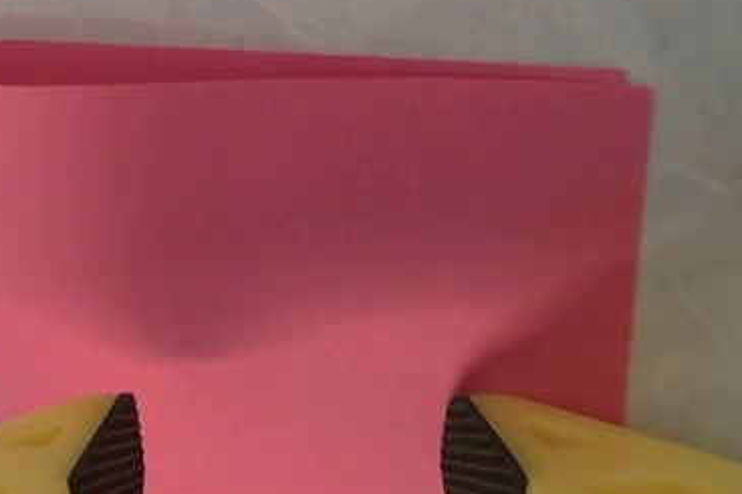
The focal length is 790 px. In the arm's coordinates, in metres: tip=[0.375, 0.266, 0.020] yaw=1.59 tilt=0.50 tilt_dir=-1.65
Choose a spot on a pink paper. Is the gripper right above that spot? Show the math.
Pink paper: pixel (295, 251)
Spot straight below the gripper: (318, 400)
Gap right in the picture ≈ -0.002 m
Gap up in the picture ≈ 0.022 m
Picture right, in the arm's axes = (cos(yaw), sin(yaw)) = (cos(1.59), sin(1.59)) = (-0.019, 1.000)
Picture up, in the arm's axes = (-sin(yaw), cos(yaw)) = (-1.000, -0.019)
Move = gap right · picture right + gap up · picture up = -0.002 · (-0.019, 1.000) + 0.022 · (-1.000, -0.019) = (-0.022, -0.002) m
Target = tip + move = (0.375, 0.266) + (-0.022, -0.002) = (0.353, 0.264) m
Distance to move = √((-0.022)² + (-0.002)²) = 0.022 m
Lined up (within 0.02 m)? 0.022 ≥ 0.02, so no
